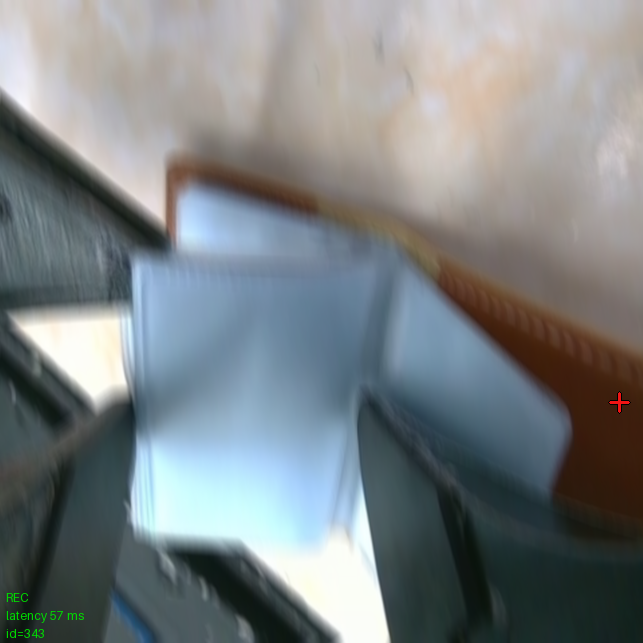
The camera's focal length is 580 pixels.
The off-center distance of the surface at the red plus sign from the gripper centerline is 8 cm right.
